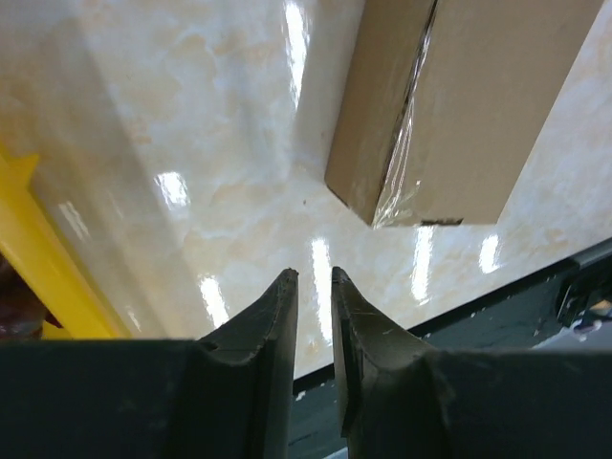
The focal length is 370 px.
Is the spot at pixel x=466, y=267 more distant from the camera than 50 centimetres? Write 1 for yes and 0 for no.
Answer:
0
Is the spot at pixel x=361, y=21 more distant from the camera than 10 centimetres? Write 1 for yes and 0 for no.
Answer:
1
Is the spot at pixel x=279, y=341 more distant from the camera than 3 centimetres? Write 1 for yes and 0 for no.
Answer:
1
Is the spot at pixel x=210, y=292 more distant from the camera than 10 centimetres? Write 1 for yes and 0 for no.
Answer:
1
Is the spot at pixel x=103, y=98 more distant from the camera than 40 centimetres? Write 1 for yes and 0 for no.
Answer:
0
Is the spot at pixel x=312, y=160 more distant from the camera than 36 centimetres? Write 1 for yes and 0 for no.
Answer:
0
